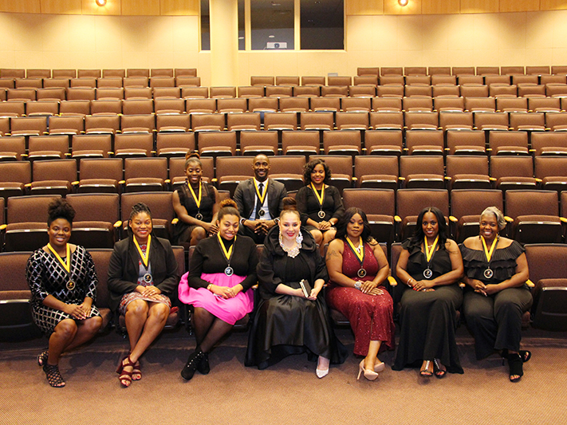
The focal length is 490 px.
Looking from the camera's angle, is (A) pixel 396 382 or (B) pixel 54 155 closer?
(A) pixel 396 382

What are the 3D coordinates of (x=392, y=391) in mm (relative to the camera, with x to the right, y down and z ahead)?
(514, 841, 2313)

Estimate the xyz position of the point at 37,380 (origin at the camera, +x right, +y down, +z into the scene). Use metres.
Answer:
(-1.22, 0.83, 2.41)

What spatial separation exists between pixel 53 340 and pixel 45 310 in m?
0.16

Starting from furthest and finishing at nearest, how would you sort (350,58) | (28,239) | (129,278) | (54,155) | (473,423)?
1. (350,58)
2. (54,155)
3. (28,239)
4. (129,278)
5. (473,423)

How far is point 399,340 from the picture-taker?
8.30ft

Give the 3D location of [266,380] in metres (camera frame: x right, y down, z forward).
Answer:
(-0.08, 0.83, 2.42)

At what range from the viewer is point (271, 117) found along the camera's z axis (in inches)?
212

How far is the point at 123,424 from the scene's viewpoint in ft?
6.72

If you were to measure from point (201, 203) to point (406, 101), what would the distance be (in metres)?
3.67

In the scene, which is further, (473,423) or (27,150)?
(27,150)

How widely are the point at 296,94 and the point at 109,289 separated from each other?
4.85 m

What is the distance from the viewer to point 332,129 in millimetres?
5423

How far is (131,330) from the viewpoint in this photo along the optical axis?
2.46 metres

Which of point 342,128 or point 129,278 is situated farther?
point 342,128

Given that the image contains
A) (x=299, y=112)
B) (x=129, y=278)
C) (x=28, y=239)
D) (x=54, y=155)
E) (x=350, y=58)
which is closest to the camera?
(x=129, y=278)

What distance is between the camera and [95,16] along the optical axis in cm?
940

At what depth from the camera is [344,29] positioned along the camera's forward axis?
9.61 metres

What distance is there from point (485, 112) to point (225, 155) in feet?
9.72

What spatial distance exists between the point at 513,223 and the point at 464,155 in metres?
1.28

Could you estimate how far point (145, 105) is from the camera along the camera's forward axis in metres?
6.13

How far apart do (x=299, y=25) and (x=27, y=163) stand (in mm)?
6828

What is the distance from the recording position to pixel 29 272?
2.45 meters
